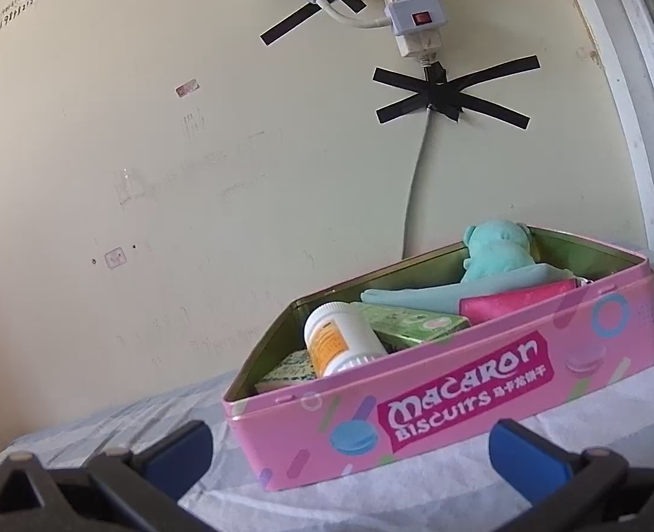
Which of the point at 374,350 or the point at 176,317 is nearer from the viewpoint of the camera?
the point at 374,350

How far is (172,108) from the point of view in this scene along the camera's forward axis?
557mm

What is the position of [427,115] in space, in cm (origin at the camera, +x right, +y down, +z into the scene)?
(12.5, -19.5, 53.6)

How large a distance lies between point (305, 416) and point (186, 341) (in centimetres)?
41.0

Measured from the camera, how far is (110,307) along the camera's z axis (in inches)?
24.32

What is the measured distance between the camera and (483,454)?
0.753 feet

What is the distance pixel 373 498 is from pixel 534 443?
0.165 m

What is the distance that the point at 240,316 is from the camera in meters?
0.605

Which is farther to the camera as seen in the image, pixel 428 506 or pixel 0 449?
pixel 0 449

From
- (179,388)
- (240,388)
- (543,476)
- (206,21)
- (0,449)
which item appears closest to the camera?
(543,476)

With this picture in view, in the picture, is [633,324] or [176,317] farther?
[176,317]

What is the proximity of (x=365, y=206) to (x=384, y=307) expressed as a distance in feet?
0.659

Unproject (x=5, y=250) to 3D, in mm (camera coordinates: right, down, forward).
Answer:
(-554, -45, 615)

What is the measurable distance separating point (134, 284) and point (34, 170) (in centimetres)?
26.4

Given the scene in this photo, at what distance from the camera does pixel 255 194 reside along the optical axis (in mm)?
572

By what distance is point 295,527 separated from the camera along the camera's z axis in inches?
9.02

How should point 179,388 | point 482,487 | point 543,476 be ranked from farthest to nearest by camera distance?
point 179,388 > point 482,487 > point 543,476

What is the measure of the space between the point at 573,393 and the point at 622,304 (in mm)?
65

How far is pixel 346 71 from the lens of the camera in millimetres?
534

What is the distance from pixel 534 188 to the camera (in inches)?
21.37

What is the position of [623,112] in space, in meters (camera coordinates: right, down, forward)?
(0.408, -0.233, 0.495)

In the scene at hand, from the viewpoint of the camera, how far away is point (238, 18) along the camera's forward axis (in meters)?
0.528

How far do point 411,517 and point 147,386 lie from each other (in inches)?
21.49
